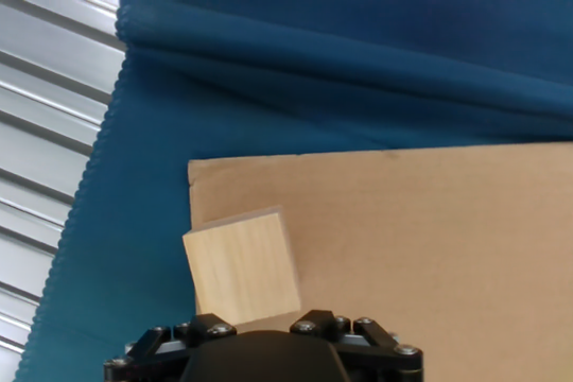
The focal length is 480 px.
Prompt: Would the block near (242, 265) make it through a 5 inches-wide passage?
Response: Yep

